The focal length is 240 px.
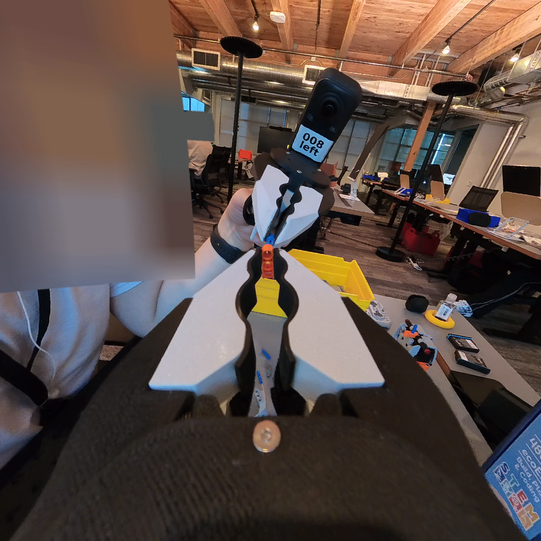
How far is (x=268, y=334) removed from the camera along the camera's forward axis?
0.508 m

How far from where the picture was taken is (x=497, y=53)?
4.035 m

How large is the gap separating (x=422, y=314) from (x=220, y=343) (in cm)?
75.5

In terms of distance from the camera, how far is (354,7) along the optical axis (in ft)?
11.694

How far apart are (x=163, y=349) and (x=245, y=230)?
0.252 m

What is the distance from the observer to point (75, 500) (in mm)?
42

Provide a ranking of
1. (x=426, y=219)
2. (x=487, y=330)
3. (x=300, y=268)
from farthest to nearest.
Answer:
(x=426, y=219), (x=487, y=330), (x=300, y=268)

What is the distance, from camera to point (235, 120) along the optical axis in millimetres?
2483

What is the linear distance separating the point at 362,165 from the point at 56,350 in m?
2.073

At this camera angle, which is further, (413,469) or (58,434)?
(58,434)

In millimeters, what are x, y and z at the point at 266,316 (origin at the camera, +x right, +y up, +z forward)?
(-9, -109, 563)

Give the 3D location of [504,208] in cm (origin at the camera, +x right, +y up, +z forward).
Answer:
(199.0, 52.9, 202.6)

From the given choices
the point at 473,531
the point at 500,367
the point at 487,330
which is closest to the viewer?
the point at 473,531

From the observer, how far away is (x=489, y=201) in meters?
4.340

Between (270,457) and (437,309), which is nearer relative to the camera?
(270,457)

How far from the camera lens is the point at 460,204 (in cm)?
476.7

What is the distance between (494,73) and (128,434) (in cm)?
780.9

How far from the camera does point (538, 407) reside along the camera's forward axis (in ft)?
0.755

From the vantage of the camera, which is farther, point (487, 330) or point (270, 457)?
point (487, 330)

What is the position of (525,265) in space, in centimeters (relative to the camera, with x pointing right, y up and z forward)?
(187.0, 3.2, 174.5)

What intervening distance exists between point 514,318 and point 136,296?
10.323 ft

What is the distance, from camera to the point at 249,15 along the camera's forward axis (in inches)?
188.74

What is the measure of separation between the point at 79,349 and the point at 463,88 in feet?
11.732
